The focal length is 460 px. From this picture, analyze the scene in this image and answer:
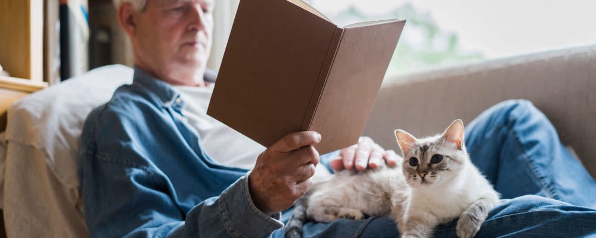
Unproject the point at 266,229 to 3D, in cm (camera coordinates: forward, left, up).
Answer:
(100, 7, -24)

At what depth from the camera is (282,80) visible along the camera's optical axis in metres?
0.93

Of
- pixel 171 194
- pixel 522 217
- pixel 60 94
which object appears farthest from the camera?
pixel 60 94

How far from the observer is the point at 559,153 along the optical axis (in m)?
1.44

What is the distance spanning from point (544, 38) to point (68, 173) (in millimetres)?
2061

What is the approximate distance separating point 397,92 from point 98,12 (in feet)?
6.16

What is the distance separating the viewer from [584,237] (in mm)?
848

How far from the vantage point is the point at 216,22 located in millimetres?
2812

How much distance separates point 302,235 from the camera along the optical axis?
3.95ft

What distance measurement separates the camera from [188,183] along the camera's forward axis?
1.37 meters

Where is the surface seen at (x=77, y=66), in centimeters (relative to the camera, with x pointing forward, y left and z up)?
(225, 108, 26)

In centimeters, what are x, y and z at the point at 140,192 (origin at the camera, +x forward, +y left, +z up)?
(121, 42, -19)

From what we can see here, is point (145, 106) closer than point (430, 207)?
No

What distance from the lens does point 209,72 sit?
77.3 inches

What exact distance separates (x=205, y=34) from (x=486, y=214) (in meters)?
1.13

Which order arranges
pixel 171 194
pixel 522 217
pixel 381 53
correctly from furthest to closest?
pixel 171 194, pixel 381 53, pixel 522 217

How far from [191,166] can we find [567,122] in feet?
4.18

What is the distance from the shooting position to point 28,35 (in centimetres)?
159

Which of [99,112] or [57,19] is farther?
[57,19]

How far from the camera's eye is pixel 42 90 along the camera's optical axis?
5.13 feet

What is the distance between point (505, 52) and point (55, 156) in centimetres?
200

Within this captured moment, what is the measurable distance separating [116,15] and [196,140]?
1.66 metres

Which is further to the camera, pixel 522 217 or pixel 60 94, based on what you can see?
pixel 60 94
